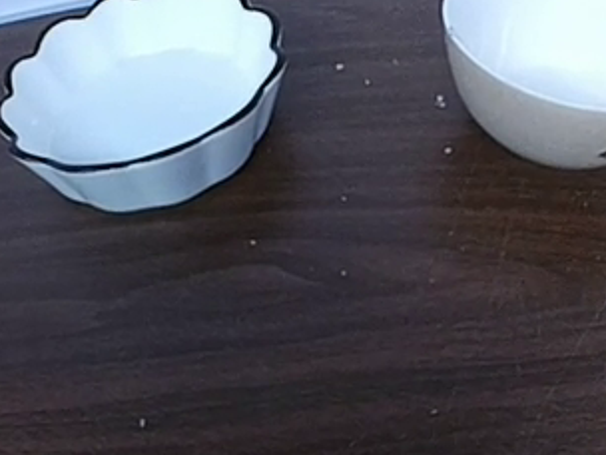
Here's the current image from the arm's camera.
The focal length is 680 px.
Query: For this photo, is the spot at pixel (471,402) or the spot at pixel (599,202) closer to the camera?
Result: The spot at pixel (471,402).
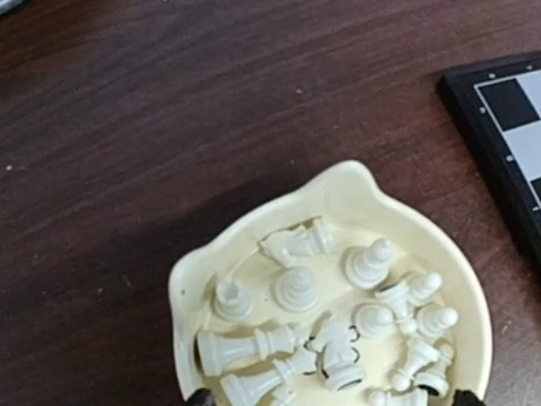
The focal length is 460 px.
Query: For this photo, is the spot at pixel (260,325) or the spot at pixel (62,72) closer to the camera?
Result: The spot at pixel (260,325).
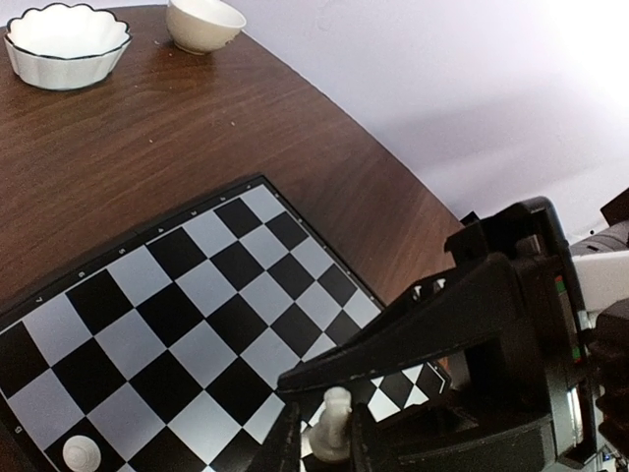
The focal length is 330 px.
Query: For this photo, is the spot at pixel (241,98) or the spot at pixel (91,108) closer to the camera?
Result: The spot at pixel (91,108).
